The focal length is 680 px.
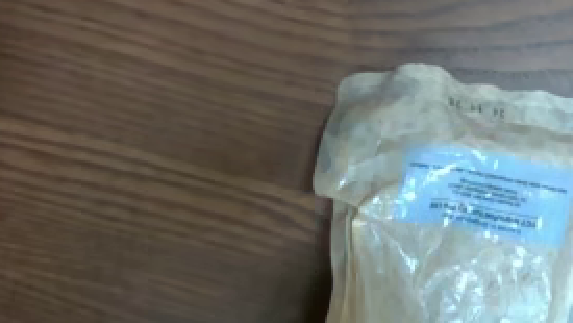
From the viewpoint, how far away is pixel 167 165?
332 mm

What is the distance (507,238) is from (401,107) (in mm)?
78

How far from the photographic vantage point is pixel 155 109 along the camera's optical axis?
33.3cm

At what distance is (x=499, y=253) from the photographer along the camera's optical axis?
27.2cm

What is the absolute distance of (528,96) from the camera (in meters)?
0.303

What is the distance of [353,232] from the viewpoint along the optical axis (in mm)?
289

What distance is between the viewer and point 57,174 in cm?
34.1

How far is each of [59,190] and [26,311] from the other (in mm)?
61

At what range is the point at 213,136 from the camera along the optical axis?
12.92 inches

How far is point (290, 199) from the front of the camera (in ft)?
1.058

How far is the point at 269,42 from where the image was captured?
323mm

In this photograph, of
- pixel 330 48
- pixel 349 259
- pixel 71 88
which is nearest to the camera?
pixel 349 259

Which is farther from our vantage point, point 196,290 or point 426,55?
point 196,290

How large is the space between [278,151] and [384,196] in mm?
61

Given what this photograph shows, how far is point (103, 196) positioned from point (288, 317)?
0.339ft

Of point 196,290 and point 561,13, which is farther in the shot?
point 196,290

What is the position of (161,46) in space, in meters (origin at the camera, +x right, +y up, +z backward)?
(-0.055, 0.051, -0.332)

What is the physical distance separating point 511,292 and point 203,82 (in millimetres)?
169

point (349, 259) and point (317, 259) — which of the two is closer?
point (349, 259)

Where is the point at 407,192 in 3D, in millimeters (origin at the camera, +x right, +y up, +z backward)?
(51, -13, -283)

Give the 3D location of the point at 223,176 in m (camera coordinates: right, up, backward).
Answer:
(-0.027, -0.007, -0.328)

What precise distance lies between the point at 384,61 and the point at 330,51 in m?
0.025

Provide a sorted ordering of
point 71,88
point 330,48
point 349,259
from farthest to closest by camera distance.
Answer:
point 71,88 → point 330,48 → point 349,259
